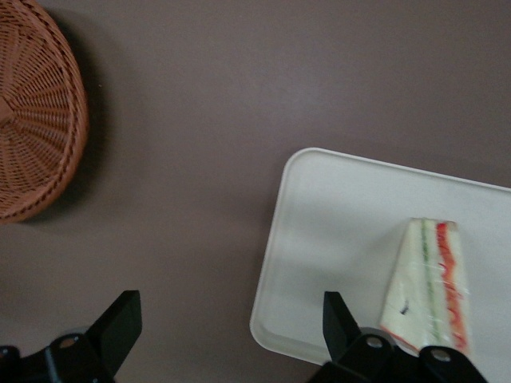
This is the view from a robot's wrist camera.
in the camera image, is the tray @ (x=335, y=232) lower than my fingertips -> No
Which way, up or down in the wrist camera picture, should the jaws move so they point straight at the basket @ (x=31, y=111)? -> Up
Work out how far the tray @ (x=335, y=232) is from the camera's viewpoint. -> Approx. 0.372 m
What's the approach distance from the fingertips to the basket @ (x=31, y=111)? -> Approx. 0.264 m
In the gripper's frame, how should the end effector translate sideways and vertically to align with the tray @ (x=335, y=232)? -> Right: 0.107 m, then down: 0.026 m
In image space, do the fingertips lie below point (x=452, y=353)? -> No
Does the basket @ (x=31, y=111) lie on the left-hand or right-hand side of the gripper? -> Left
